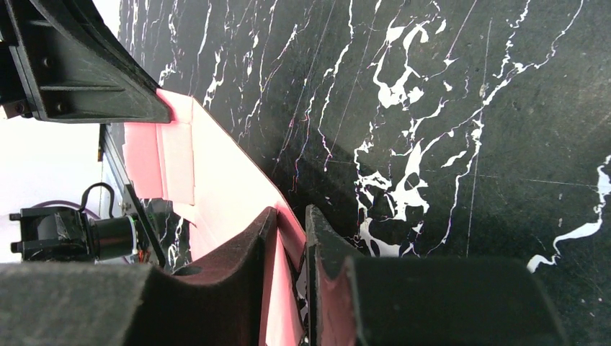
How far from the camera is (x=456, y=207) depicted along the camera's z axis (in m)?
0.137

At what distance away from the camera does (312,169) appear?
0.203m

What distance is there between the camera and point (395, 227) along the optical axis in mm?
160

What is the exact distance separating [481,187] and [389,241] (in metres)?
0.054

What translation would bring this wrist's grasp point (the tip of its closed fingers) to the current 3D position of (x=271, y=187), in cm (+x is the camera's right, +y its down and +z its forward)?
(-1.0, -1.2, 1.3)

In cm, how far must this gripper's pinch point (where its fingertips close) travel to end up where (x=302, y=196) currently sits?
6.3

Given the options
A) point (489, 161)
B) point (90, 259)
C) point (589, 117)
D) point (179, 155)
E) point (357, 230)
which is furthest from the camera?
point (90, 259)

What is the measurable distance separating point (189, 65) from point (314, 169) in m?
0.219

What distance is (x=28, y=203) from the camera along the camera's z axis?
0.654m

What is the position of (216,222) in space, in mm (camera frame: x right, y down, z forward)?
(-68, 35, 238)

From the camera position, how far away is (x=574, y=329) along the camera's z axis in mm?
109

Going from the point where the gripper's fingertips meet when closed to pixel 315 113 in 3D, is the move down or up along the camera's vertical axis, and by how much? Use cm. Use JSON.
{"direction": "up", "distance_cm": 5.7}

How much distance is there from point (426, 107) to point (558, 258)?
0.078 meters

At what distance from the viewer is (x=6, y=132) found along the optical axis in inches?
22.32

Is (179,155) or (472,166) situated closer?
(472,166)

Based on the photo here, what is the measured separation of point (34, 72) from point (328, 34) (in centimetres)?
18.6

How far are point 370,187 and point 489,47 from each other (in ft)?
0.273

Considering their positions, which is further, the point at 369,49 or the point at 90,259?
the point at 90,259

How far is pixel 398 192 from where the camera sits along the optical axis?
15.8 cm

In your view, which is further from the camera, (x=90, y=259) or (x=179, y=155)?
(x=90, y=259)

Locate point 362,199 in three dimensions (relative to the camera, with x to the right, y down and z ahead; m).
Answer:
(0.032, 0.013, 0.174)

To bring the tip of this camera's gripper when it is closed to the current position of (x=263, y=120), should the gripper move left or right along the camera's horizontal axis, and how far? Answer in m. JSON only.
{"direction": "left", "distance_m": 0.025}

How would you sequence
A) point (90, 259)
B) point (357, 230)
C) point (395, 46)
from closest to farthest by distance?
point (395, 46) → point (357, 230) → point (90, 259)

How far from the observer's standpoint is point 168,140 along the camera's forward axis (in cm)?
23.6

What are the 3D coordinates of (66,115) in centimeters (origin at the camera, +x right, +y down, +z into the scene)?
(-16.7, -4.2, 21.5)

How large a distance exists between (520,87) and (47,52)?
0.265 meters

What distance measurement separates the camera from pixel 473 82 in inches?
5.09
